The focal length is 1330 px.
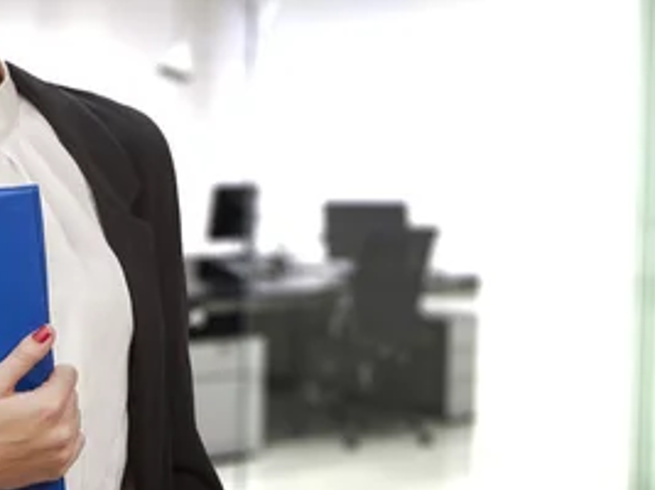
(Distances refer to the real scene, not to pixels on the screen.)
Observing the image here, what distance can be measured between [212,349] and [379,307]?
0.64m

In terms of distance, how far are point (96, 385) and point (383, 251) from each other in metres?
2.91

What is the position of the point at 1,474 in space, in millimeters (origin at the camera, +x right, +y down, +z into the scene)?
(-248, 174, 1023)

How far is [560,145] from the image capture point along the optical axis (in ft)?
15.6

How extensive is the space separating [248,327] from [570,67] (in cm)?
172

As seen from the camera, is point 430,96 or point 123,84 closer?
point 123,84

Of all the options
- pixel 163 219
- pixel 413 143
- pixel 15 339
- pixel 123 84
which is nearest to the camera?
pixel 15 339

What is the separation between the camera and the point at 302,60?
3836mm

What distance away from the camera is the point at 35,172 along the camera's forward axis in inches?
48.2

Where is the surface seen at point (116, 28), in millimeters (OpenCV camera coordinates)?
(-546, -561, 3421)

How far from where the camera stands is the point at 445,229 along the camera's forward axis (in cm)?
429

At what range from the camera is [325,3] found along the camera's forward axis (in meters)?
3.85

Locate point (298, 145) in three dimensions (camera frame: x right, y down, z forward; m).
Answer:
(-0.09, -0.29, 3.86)

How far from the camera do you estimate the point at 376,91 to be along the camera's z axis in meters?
4.02

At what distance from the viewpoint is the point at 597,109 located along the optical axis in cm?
490

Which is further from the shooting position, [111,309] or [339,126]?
[339,126]

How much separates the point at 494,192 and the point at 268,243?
3.27 feet

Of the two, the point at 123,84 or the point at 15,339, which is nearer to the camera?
the point at 15,339

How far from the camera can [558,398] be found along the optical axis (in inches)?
189

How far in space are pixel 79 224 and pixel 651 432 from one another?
171 inches

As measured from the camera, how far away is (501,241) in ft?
14.8

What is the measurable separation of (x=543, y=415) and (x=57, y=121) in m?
3.67

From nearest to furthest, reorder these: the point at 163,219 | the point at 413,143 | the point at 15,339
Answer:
the point at 15,339, the point at 163,219, the point at 413,143
